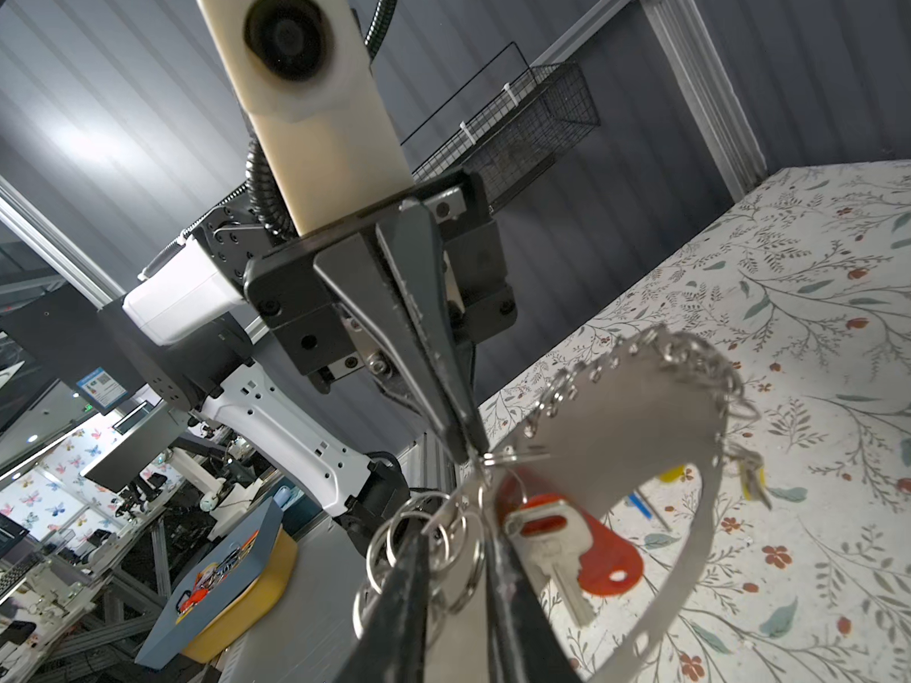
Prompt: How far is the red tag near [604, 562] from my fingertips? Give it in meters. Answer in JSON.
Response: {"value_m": 0.052}

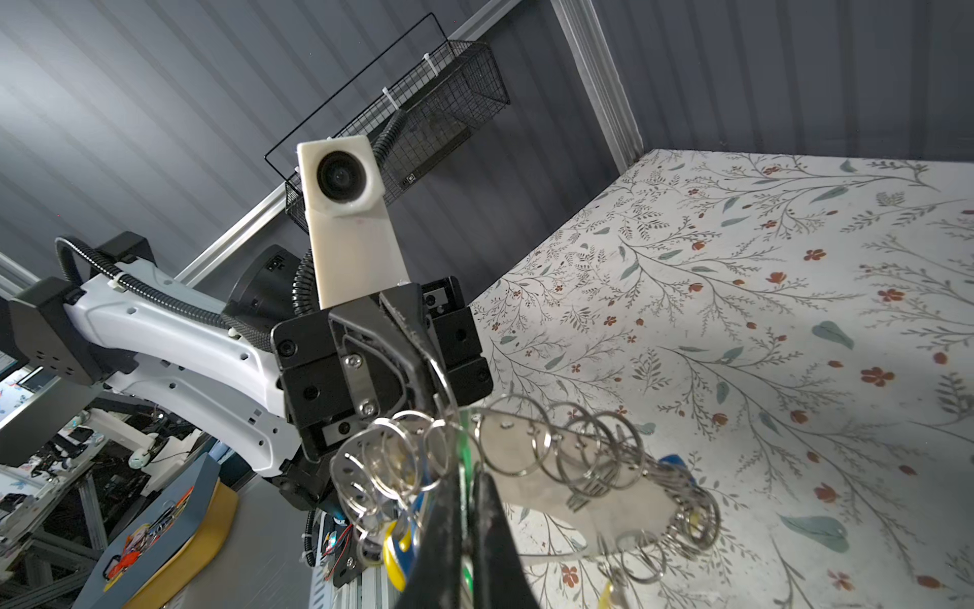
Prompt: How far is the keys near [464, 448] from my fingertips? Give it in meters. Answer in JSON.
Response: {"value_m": 0.011}

